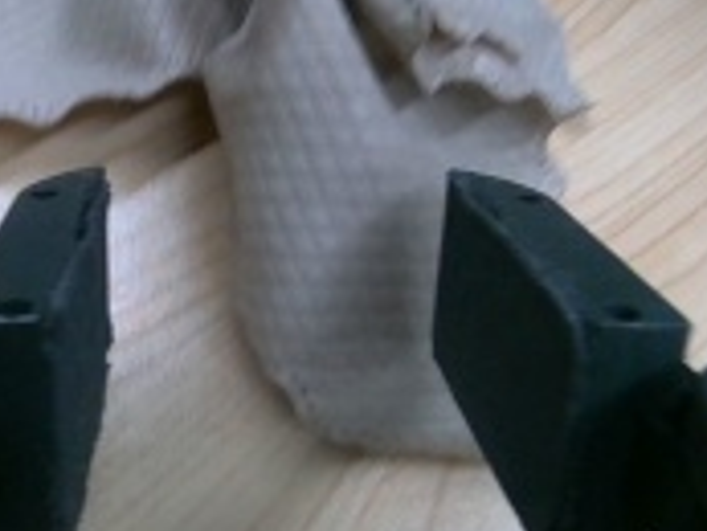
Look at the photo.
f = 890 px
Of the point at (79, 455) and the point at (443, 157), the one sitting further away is the point at (443, 157).
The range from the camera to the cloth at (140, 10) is 13.3 cm.
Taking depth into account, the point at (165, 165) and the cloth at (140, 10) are 2.5 cm apart.
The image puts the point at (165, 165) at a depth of 13.2 cm.
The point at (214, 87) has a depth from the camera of 11.7 cm.
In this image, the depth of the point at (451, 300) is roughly 9.8 cm.
